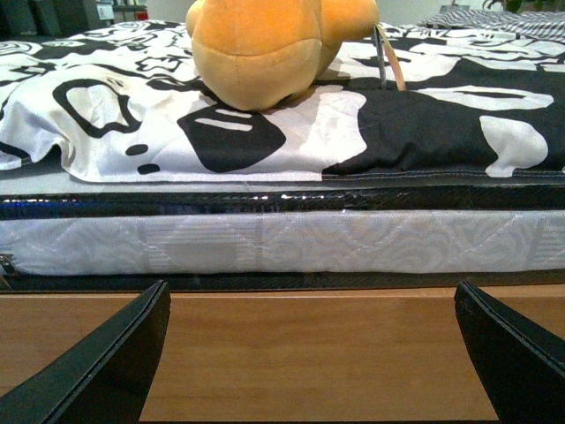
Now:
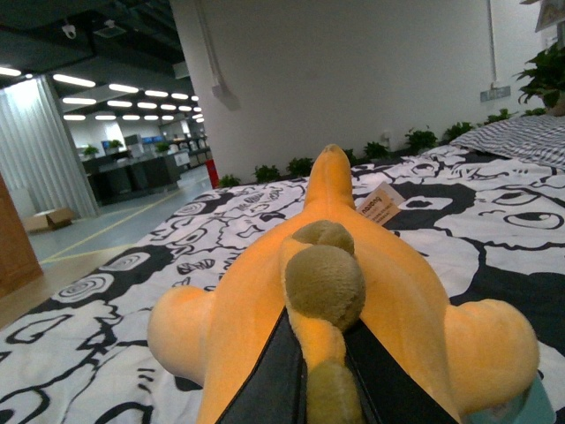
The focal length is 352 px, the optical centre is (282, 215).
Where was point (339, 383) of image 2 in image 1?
on the gripper
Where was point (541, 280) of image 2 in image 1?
[517, 69]
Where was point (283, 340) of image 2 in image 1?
on the gripper
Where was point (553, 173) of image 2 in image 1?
[517, 38]
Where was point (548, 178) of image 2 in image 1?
[512, 41]
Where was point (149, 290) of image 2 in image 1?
[95, 59]
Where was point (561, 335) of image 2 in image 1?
[539, 85]
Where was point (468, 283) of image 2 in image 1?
[451, 68]
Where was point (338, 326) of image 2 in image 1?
on the gripper
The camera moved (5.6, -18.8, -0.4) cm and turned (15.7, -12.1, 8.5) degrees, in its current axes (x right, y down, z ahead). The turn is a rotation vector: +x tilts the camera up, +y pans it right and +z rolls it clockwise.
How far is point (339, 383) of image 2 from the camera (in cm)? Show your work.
Same point in image 1: it moves with the camera, so can't triangulate
Depth ~ 6.6 cm
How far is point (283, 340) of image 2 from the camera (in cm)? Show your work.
Same point in image 1: it moves with the camera, so can't triangulate
Depth ~ 7.1 cm
